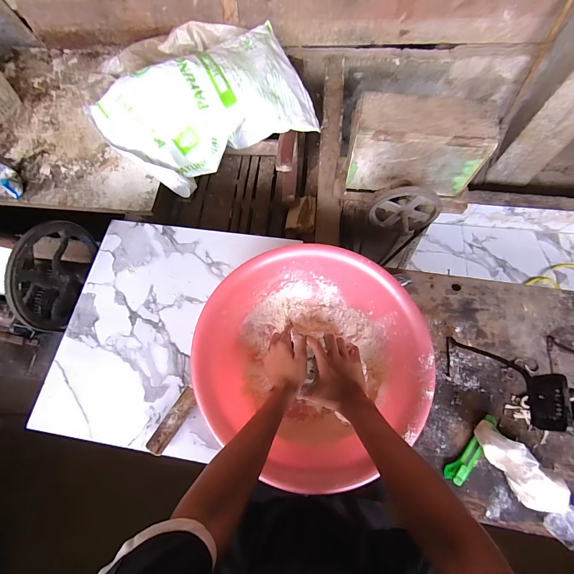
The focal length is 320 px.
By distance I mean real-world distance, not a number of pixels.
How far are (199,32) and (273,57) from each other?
17.67 inches

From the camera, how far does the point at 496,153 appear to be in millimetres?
1585

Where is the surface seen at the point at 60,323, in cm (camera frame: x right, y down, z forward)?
(-55.1, 9.0, 77.7)

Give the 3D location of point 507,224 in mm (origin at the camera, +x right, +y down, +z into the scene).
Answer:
(1139, -323, 1631)

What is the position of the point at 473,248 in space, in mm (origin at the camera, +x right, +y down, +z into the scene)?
(970, -200, 1645)

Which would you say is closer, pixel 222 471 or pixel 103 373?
pixel 222 471

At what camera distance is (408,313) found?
58.5cm

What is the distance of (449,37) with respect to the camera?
130.3 cm

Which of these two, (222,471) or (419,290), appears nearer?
(222,471)

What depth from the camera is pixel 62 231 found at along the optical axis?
74.6cm

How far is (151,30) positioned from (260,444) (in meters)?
1.632

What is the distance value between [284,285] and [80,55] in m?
1.490

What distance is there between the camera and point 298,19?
1.283 metres

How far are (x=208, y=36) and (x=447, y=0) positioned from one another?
92.8 centimetres

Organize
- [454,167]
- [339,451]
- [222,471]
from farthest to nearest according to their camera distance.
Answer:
[454,167], [339,451], [222,471]

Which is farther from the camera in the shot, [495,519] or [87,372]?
[87,372]

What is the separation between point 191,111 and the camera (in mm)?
1027

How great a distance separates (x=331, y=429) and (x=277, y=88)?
103.3 centimetres

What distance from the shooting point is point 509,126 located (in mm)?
1490

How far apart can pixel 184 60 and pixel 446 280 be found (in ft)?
3.381

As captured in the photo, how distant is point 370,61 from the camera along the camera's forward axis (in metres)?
1.364

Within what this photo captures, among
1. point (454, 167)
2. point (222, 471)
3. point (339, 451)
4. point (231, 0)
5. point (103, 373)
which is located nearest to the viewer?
point (222, 471)

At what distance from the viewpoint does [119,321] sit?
708 millimetres
